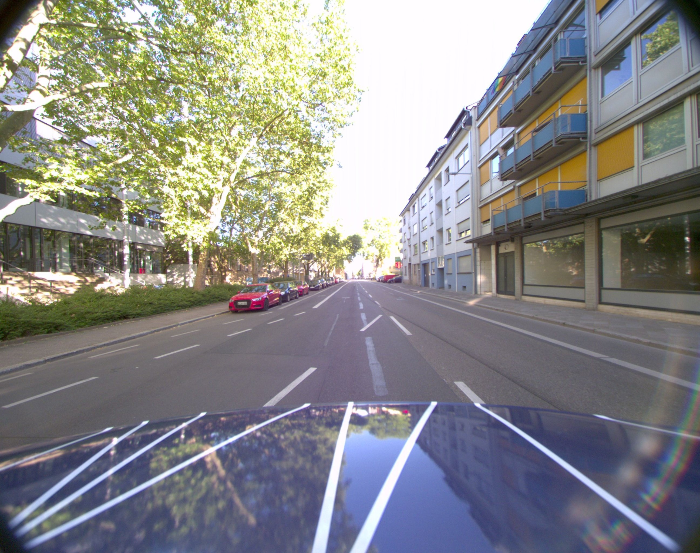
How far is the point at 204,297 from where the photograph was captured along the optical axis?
1435cm

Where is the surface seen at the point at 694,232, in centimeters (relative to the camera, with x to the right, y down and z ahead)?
(1626, -222, 1165)

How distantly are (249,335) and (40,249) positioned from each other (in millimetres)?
22294

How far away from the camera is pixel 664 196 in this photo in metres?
6.59

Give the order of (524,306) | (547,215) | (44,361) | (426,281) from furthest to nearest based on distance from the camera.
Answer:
(426,281)
(524,306)
(547,215)
(44,361)

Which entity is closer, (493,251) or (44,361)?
(44,361)

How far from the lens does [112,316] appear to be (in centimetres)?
887

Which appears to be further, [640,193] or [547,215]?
[547,215]

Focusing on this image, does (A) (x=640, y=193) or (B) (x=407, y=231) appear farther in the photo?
(B) (x=407, y=231)

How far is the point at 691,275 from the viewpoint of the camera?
12.7m

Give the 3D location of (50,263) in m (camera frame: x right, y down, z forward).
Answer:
(-19.97, -1.03, 16.31)

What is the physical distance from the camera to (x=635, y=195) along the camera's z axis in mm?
6692

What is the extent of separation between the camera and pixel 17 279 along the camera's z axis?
12.4 m

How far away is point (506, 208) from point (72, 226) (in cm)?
3057

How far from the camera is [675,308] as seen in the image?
6.74 meters

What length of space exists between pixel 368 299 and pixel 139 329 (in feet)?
41.5

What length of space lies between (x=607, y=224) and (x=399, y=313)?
25.9 ft

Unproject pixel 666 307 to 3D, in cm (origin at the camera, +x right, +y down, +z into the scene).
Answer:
(887, 81, 692)

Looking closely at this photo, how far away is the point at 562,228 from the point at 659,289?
315 inches

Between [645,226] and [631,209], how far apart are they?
2.00ft

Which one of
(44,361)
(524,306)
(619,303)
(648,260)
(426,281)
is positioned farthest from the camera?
(426,281)

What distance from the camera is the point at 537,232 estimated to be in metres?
11.4

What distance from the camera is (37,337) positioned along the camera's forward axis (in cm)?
676
